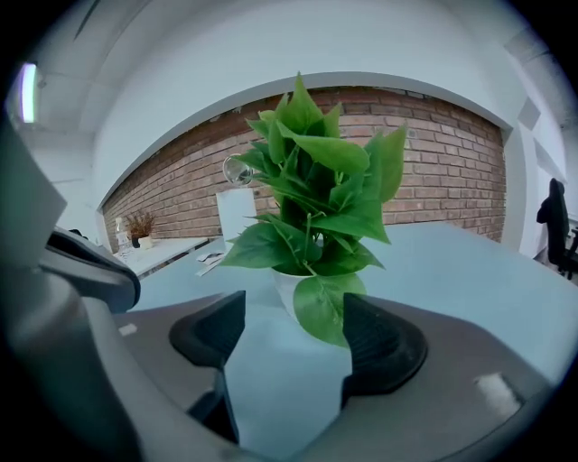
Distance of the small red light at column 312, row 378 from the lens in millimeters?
There isn't a small red light in this view.
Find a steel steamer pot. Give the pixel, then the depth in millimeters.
I don't see a steel steamer pot.
Find a pot. Give the pixel, then the depth in millimeters.
column 287, row 288, 139 mm
How far away does the point at column 219, row 184 sit from the point where this was shot in millimeters?
665 mm
